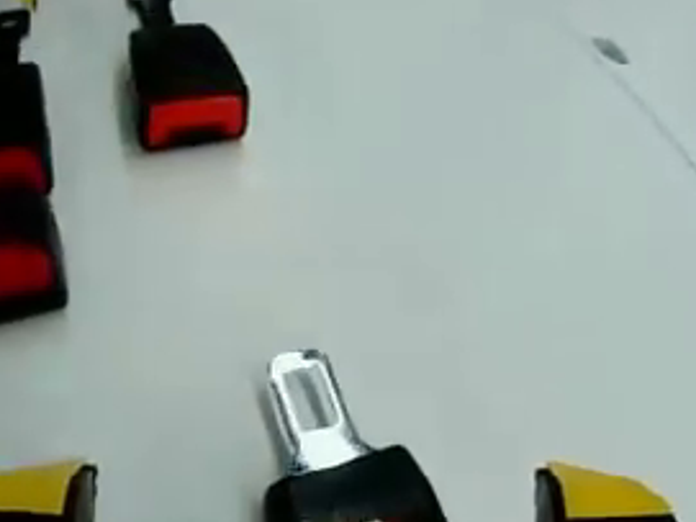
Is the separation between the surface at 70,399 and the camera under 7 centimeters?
No.
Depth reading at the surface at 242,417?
18.8 centimeters.
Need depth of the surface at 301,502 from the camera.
15.0 centimeters.
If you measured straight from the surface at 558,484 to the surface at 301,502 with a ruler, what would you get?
8.5 centimeters.
